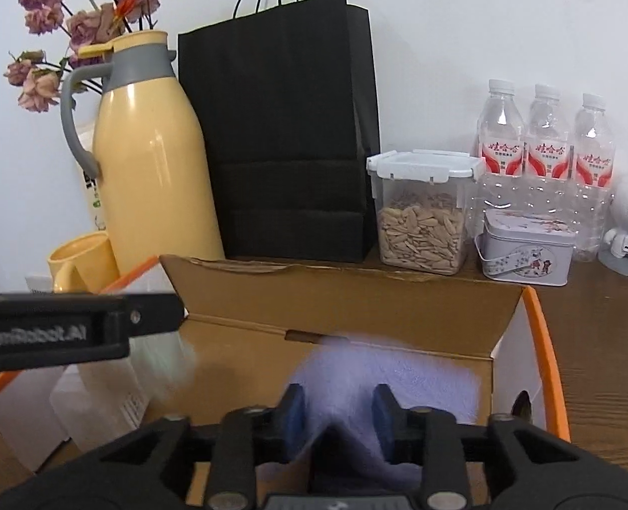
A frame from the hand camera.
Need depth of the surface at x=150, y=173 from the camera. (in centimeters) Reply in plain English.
The camera sees the surface at x=150, y=173 at a depth of 35.8 centimetres.
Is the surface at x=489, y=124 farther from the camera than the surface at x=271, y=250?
Nope
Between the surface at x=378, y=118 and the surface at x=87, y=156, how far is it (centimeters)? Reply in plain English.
As the crow flies, the surface at x=87, y=156 to the surface at x=378, y=118 is 36.6 centimetres.
